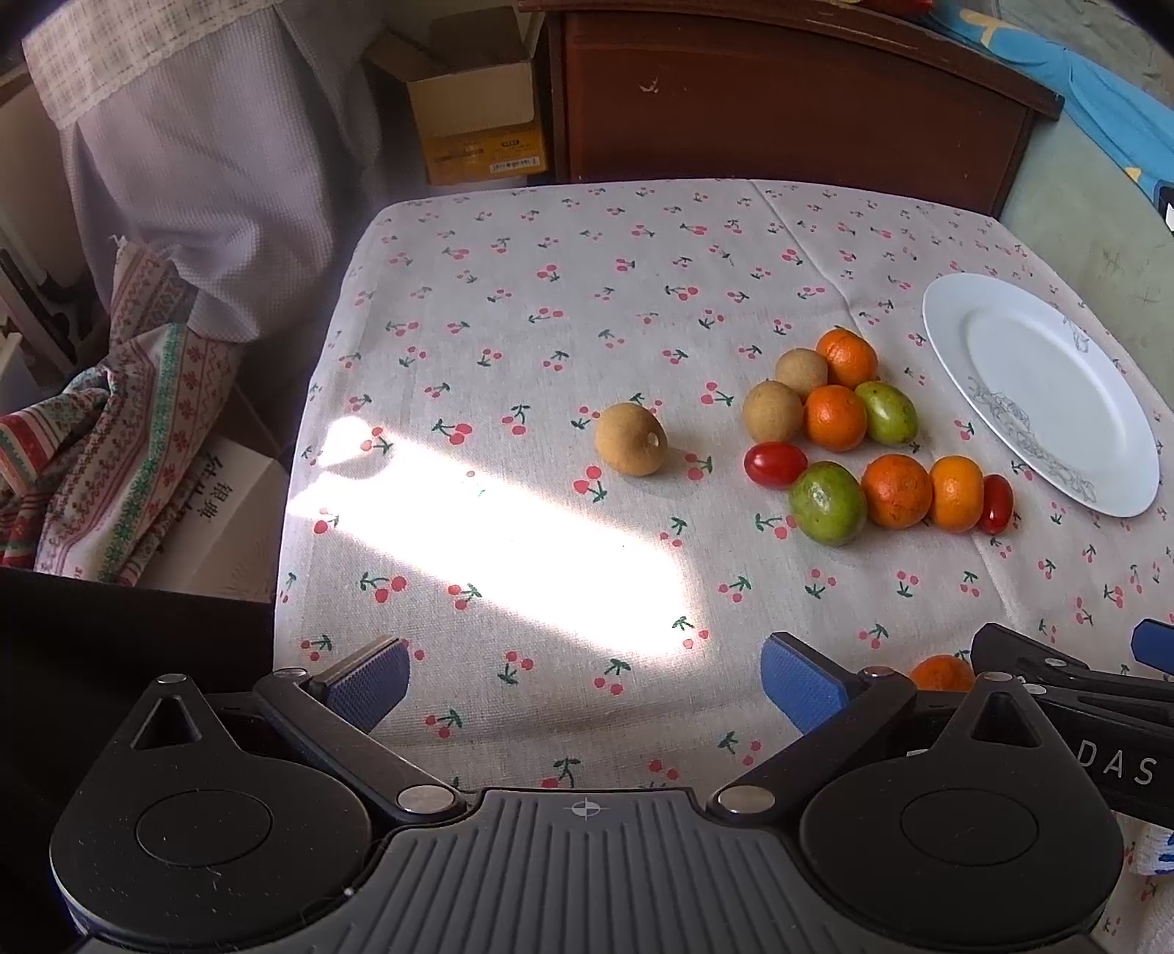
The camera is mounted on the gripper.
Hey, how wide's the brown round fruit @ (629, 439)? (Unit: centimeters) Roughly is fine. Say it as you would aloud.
three centimetres
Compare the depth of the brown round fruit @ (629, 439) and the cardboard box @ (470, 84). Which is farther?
the cardboard box
